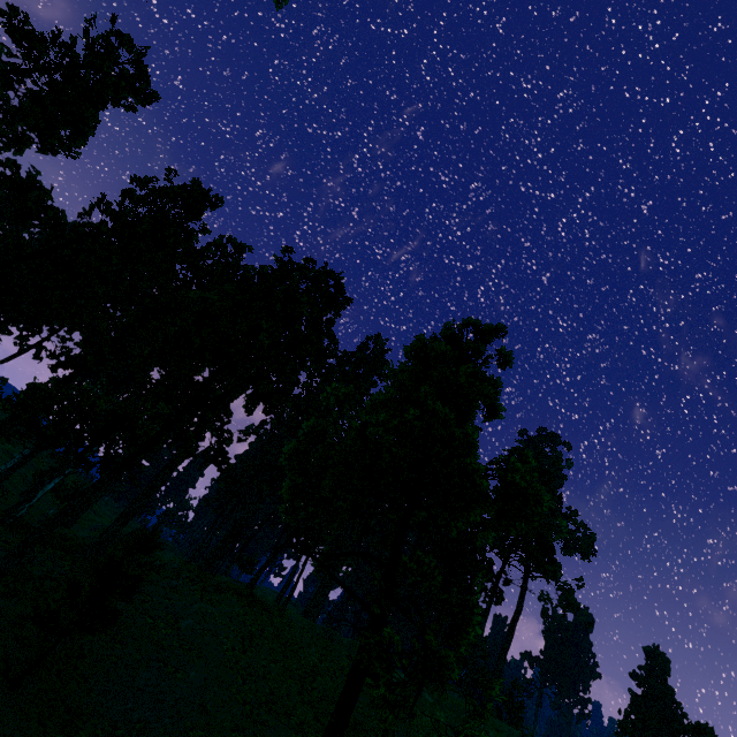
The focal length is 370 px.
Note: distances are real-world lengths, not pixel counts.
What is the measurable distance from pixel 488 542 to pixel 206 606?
69.6 ft

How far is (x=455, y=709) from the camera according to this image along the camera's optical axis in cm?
3112

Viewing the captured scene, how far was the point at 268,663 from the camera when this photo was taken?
23.8m

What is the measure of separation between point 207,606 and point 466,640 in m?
22.1

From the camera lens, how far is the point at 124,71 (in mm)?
32875

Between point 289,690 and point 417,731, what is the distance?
11.1m

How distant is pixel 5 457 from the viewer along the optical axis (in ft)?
177

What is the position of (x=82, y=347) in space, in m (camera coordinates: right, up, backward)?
(-25.48, 1.90, -32.81)

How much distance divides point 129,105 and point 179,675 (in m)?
45.2

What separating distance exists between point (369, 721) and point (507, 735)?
14517 mm

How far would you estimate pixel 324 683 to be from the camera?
26.5 meters

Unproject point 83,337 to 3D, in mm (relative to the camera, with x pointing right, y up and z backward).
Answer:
(-25354, 2715, -32781)

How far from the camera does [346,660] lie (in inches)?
1189

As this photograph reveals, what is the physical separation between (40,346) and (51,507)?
73.6 ft

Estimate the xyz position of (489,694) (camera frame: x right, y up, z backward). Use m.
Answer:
(2.43, -6.53, -7.37)

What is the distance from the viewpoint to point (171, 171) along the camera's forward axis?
3297cm

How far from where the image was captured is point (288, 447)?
12102mm

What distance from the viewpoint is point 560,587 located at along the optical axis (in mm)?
65562
